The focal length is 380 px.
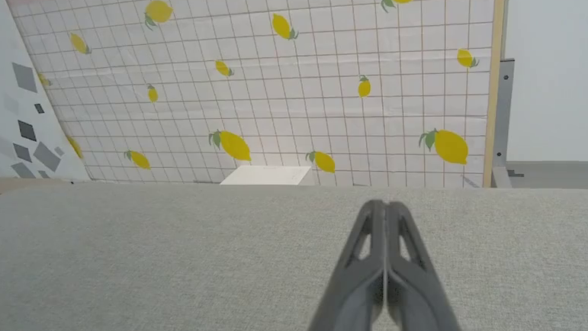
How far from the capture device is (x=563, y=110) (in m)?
0.87

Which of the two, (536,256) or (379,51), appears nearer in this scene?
(536,256)

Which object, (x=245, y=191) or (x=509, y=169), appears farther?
(x=509, y=169)

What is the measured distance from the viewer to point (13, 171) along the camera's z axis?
1507mm

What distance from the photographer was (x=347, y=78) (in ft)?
2.90

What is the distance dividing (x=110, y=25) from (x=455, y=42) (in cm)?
85.3

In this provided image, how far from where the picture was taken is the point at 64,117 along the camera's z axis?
128.2cm

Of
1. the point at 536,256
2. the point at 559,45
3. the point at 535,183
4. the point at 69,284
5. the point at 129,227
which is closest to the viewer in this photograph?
the point at 536,256

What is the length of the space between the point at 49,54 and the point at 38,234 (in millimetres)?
883

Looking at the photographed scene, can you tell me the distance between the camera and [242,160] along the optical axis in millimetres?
1112

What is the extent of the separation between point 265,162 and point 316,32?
0.39 metres

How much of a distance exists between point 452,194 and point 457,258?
119 millimetres

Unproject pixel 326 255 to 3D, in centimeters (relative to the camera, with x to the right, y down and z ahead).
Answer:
(2.9, 8.0, 33.4)

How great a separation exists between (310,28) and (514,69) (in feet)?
1.70

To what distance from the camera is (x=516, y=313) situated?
0.770 feet

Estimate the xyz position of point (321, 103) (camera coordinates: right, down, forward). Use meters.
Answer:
(0.071, -0.152, 0.938)

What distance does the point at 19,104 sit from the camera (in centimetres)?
132.2

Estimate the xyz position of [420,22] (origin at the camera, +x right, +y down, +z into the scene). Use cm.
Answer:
(26.5, -30.1, 76.6)

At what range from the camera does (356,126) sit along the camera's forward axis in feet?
3.05

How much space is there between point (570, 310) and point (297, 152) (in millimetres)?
835

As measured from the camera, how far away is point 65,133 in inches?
51.78

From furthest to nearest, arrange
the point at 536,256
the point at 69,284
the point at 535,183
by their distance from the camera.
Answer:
the point at 535,183 > the point at 69,284 > the point at 536,256

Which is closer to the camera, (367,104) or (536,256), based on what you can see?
(536,256)
